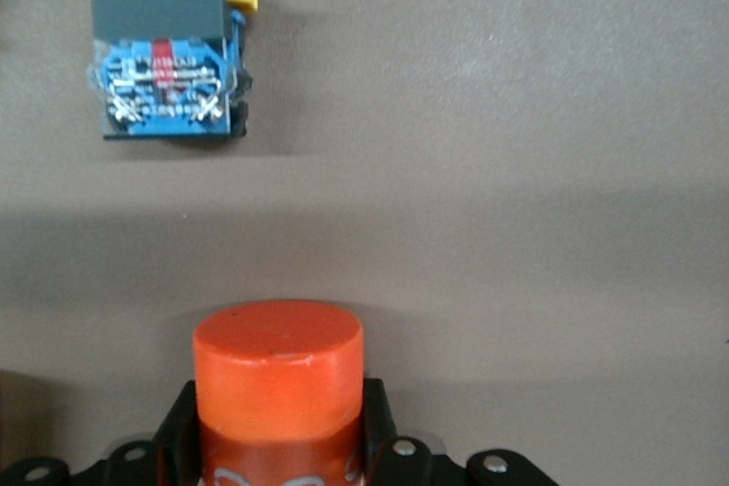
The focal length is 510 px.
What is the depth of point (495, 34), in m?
0.146
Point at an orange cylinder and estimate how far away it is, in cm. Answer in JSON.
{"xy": [279, 364], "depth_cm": 11.9}
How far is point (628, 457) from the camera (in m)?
0.164
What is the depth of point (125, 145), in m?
0.154
